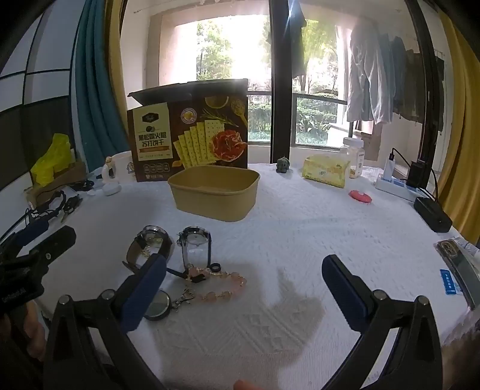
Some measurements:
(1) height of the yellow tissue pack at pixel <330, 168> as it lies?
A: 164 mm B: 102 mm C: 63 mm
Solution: C
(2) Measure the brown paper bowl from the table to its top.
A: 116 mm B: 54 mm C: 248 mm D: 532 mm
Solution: B
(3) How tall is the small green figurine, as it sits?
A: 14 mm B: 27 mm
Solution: B
